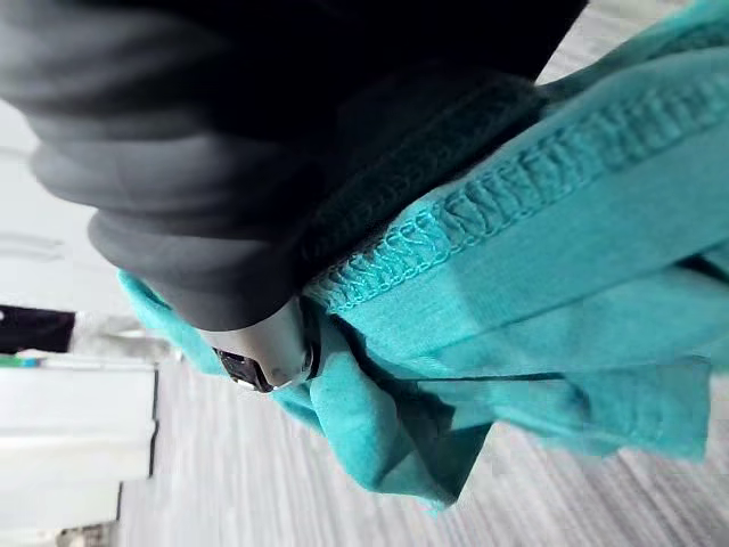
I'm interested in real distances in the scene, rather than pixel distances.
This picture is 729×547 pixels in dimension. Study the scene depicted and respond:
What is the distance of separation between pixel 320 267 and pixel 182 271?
2.8cm

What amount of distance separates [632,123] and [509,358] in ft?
0.173

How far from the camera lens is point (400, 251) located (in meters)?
0.067

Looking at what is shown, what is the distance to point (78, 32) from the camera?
34 millimetres

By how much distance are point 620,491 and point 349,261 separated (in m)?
0.680

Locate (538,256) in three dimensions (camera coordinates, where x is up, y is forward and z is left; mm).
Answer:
(5, 56, -30)

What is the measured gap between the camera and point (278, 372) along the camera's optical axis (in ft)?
0.302

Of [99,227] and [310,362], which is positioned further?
[310,362]

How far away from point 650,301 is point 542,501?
0.707m

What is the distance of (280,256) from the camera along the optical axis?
0.064m

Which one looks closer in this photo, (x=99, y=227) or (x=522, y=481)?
(x=99, y=227)

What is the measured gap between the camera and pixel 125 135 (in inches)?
1.78

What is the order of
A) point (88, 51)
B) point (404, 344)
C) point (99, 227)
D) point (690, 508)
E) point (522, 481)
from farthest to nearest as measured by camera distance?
point (522, 481) → point (690, 508) → point (404, 344) → point (99, 227) → point (88, 51)

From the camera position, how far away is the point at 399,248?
6.6 cm

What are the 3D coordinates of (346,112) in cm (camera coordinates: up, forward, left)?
(2.6, 5.1, 0.1)

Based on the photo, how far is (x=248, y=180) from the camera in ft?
0.157

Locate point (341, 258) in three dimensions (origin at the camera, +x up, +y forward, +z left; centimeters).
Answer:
(0.6, 7.4, 0.3)

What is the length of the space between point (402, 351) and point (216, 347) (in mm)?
45

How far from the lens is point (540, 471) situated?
1.976 feet

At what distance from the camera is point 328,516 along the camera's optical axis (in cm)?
101.3

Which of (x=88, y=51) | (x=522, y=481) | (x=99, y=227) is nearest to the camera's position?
(x=88, y=51)

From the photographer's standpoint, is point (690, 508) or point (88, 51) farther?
point (690, 508)

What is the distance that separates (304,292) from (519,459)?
710 mm
